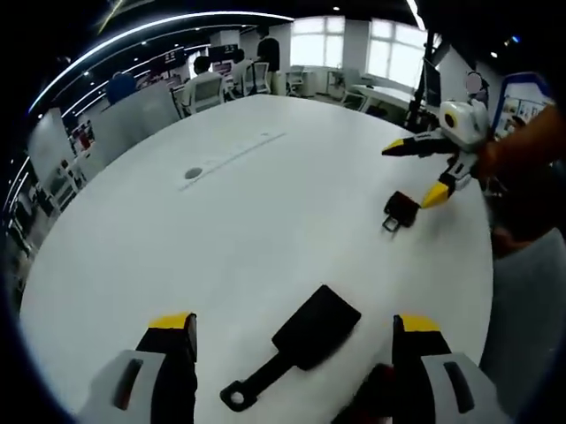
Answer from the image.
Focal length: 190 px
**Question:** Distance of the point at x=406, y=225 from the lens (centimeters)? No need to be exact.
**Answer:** 26 cm

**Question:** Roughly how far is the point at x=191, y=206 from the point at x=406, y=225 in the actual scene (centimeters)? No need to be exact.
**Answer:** 35 cm

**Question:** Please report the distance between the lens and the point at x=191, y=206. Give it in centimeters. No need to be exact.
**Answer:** 28 cm

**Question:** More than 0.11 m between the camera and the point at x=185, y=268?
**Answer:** yes

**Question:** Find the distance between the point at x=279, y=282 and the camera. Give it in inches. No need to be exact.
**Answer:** 8 in

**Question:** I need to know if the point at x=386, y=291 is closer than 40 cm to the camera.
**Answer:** yes

